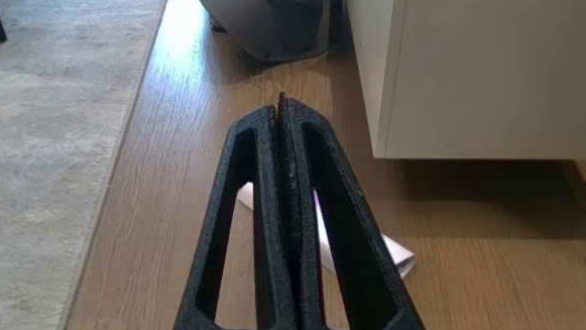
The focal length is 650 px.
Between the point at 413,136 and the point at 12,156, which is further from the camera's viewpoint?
the point at 12,156

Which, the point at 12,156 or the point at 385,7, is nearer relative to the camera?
the point at 385,7

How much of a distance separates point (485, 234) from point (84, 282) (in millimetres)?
653

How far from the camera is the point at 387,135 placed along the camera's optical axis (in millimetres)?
1059

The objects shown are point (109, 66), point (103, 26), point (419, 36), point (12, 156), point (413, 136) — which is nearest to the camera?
point (419, 36)

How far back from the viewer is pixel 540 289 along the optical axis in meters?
1.032

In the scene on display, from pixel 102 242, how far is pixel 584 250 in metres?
0.780

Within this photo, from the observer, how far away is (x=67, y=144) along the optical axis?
125.4 cm

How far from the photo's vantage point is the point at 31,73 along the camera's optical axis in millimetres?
1444

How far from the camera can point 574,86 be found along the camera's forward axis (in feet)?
3.358

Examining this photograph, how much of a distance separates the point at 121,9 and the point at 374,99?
0.907 metres

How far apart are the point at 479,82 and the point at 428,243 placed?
0.272 meters

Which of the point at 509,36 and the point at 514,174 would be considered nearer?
the point at 509,36

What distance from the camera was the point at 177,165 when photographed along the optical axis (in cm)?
121.7

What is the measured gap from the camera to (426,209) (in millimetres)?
1153

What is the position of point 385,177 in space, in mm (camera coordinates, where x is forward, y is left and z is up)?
(1216, -162, -20)

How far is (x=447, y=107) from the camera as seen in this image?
1.033 meters

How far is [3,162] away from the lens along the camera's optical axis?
3.948 feet

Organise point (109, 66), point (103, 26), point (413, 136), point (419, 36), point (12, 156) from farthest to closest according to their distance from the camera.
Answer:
point (103, 26), point (109, 66), point (12, 156), point (413, 136), point (419, 36)

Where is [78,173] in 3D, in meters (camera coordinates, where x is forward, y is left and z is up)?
(1.191, 0.407, -0.014)

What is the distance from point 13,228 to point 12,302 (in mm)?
160

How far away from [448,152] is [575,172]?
0.301 m

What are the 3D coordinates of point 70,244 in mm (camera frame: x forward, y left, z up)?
(1053, 372, -131)
